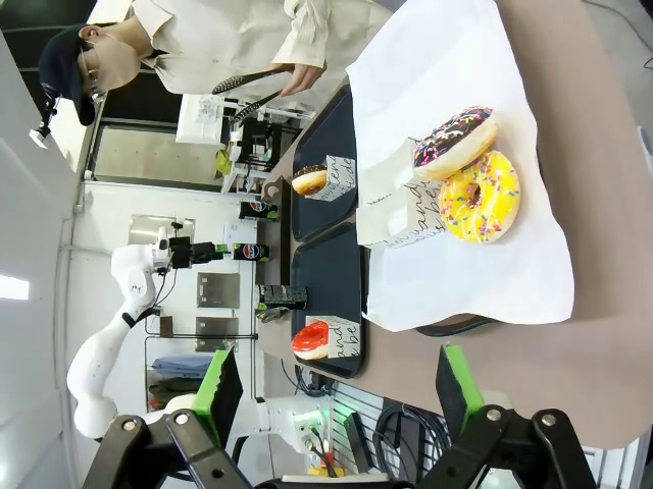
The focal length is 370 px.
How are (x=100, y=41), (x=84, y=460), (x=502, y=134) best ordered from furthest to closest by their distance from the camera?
(x=84, y=460)
(x=100, y=41)
(x=502, y=134)

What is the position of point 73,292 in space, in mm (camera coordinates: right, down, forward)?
(-2951, 480, 3586)

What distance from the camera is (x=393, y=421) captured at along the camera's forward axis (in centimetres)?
70.3

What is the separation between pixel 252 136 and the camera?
3.390m

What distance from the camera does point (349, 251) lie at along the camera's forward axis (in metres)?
0.628

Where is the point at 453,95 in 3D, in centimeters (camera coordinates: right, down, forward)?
(14.6, -18.1, 38.4)

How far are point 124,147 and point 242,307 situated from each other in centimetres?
251.8

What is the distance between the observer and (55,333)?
10.415 ft

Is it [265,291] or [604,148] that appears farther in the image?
[265,291]

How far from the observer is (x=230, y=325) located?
435.4 cm

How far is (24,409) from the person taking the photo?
234.2 cm

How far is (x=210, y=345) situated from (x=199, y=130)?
2571 millimetres

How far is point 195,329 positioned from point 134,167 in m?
2.136

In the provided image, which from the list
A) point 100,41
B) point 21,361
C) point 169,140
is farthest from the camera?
point 169,140

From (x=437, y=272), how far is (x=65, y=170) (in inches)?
167.74

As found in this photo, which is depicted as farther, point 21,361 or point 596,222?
point 21,361

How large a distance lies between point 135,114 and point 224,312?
278.8 cm

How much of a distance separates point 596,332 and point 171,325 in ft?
14.512

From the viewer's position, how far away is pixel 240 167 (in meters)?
3.562

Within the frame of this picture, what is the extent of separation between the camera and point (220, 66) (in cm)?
70.7

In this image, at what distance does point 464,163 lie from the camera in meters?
0.306

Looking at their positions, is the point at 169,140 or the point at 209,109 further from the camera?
the point at 169,140

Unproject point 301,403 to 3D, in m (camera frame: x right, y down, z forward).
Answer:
(-0.079, 0.471, 1.075)
